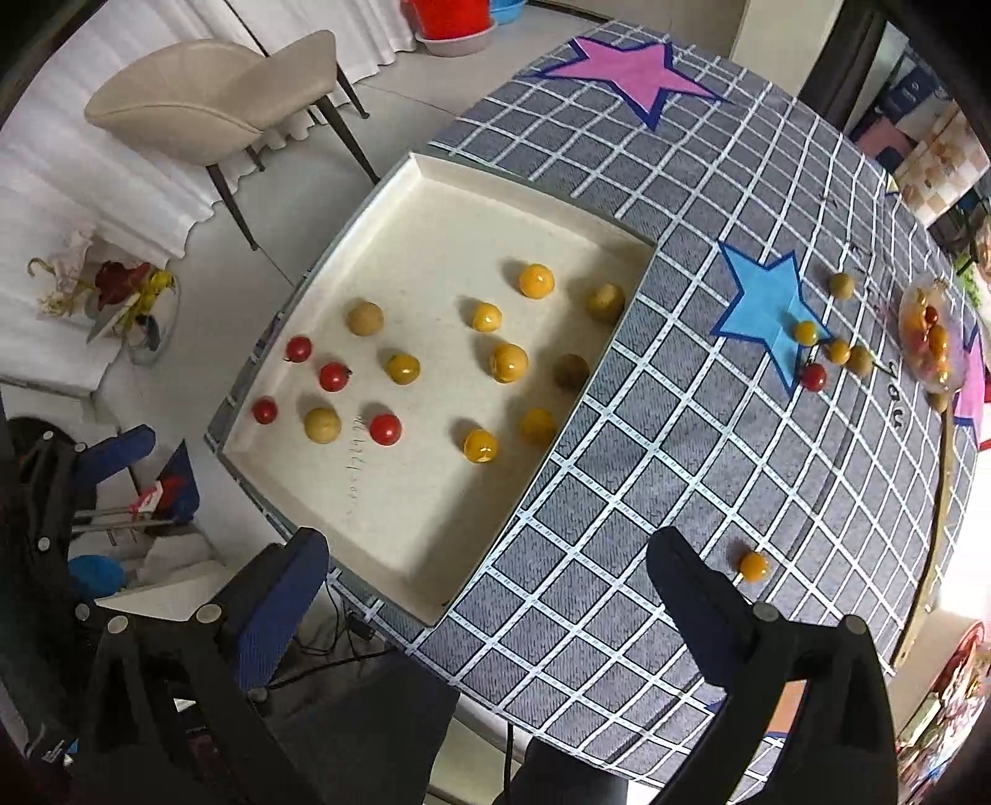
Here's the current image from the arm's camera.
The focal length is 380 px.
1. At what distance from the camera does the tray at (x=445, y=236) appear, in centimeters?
27.0 cm
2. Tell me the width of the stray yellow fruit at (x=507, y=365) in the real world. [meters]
0.023 m
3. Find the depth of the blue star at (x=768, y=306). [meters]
0.232 m
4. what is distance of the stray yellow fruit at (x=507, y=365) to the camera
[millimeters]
230 mm
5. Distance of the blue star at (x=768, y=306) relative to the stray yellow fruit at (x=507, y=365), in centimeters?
22.0 cm
